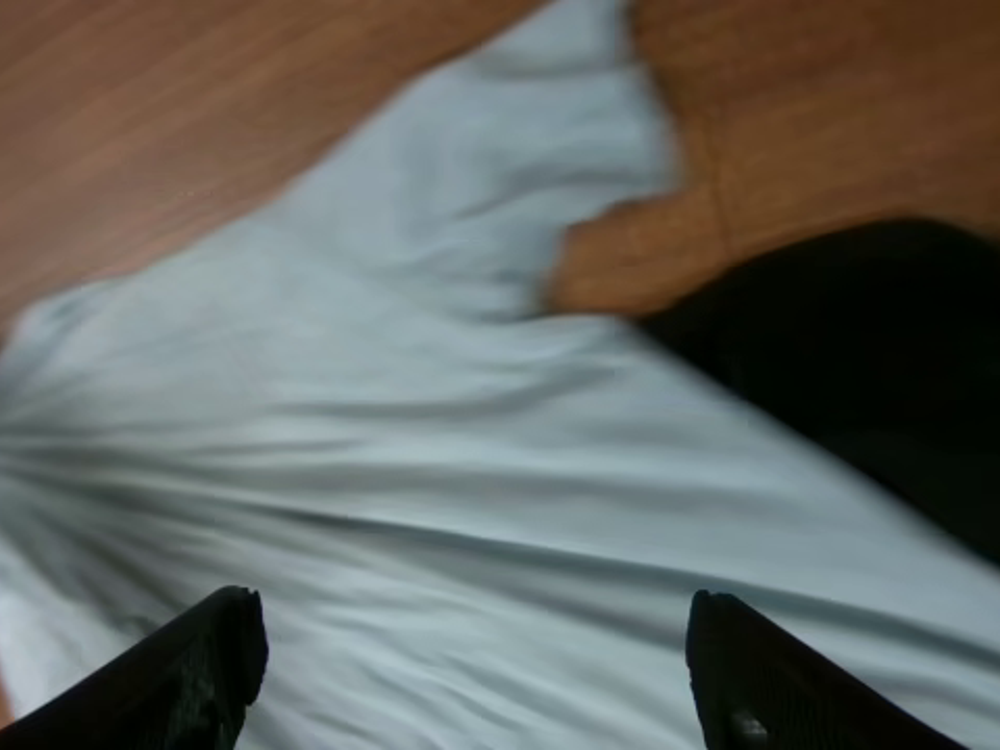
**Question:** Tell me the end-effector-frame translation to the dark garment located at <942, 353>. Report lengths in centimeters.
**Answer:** right by 20.1 / down by 4.1 / forward by 19.7

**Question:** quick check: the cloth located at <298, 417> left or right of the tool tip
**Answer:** left

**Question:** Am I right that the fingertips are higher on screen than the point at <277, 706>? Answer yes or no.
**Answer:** Yes.

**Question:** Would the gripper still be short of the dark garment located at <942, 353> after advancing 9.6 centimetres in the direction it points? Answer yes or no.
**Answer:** Yes.

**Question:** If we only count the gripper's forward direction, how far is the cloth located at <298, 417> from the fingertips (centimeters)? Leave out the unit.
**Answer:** 26.7

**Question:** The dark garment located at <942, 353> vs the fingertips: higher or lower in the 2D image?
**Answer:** Higher.

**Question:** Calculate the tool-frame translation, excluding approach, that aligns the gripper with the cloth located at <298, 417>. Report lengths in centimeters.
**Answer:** left by 10.2 / down by 11.2

